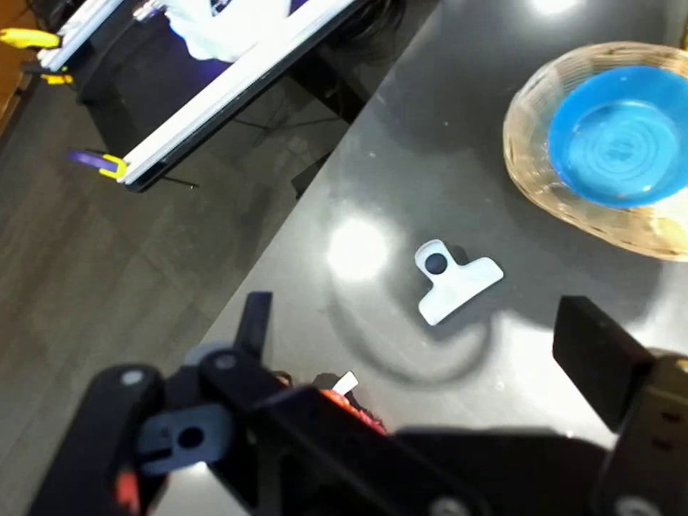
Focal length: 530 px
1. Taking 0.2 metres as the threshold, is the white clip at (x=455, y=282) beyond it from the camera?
yes
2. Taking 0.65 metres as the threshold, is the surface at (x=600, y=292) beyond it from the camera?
no
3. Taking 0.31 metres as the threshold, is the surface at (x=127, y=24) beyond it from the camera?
yes
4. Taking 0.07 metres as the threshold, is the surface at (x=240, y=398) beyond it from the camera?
yes
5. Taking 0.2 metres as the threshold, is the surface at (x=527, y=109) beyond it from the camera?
yes
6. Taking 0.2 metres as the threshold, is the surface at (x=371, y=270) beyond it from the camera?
yes
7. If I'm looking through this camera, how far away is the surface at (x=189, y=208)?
1.749 metres
